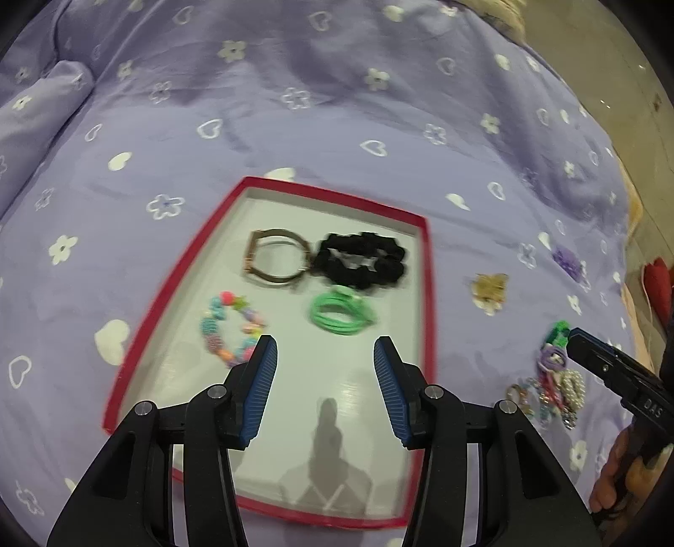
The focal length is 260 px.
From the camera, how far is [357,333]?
20.8cm

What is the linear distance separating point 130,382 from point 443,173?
455 millimetres

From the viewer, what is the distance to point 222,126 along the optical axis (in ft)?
1.00

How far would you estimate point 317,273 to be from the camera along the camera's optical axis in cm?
23.7

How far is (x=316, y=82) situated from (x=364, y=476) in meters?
0.48

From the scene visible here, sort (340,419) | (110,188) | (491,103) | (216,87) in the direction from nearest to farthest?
(340,419), (110,188), (216,87), (491,103)

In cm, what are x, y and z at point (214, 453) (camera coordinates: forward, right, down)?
(5.0, -2.8, 4.4)

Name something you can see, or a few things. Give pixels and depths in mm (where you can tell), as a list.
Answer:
- red-rimmed tray (426, 295): 216 mm
- colourful bead bracelet (230, 333)
- lilac bedspread (320, 126): 336 mm
- black scrunchie (362, 259): 238 mm
- green hair tie (340, 314)
- bronze watch (276, 259): 241 mm

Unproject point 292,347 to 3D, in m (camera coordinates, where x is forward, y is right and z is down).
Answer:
(0.193, -0.025, 0.054)

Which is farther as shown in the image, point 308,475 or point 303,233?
point 303,233

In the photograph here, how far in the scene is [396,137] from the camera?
14.10 inches

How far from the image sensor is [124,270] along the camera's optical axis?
19.0cm

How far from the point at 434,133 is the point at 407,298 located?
0.33m

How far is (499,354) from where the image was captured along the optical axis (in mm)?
214

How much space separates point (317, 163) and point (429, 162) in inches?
7.06

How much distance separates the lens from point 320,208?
28.4cm

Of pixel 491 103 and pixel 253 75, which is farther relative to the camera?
pixel 491 103

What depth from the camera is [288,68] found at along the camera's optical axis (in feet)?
1.01
